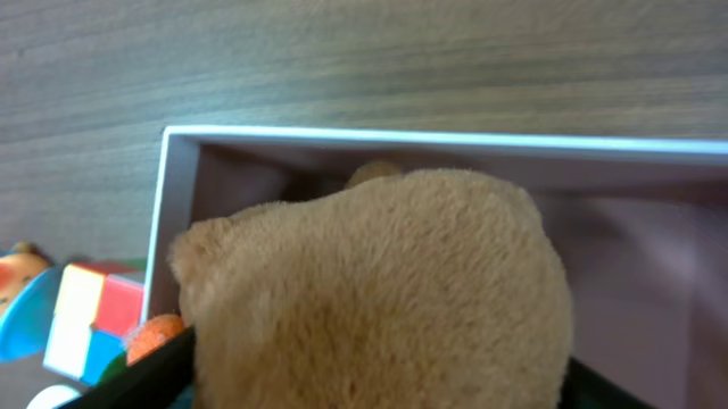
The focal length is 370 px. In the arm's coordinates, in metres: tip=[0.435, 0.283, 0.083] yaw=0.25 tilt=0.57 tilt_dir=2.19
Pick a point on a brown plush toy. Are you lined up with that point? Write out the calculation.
Brown plush toy: at (375, 299)
Going straight down, the gripper lands at: (359, 338)
Error right in the picture ≈ 0.010 m
Error up in the picture ≈ 0.014 m
Picture right, in the arm's axes = (cos(yaw), sin(yaw)) = (cos(0.25), sin(0.25)) = (0.969, 0.247)
Picture up, in the arm's axes = (-sin(yaw), cos(yaw)) = (-0.247, 0.969)
Move = error right × picture right + error up × picture up = 0.010 × (0.969, 0.247) + 0.014 × (-0.247, 0.969) = (0.006, 0.016) m
Target = tip + move = (0.435, 0.283) + (0.006, 0.016) = (0.441, 0.299) m
Distance to move = √(0.006² + 0.016²) = 0.017 m
Lined up (within 0.02 m)? 0.017 < 0.02, so yes
